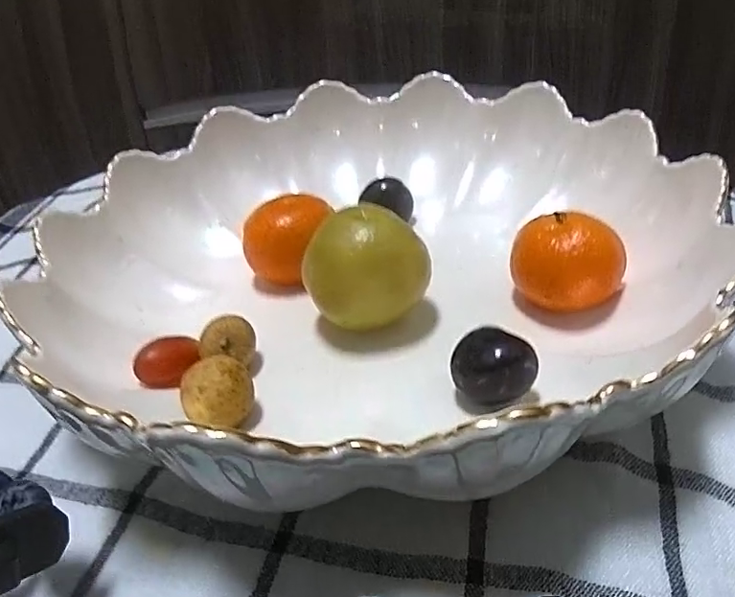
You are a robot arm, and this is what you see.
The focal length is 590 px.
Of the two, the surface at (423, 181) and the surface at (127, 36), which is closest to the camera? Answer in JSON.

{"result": "surface at (423, 181)"}

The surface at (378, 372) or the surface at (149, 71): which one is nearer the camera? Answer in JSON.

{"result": "surface at (378, 372)"}

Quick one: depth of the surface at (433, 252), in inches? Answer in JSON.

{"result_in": 11.1}

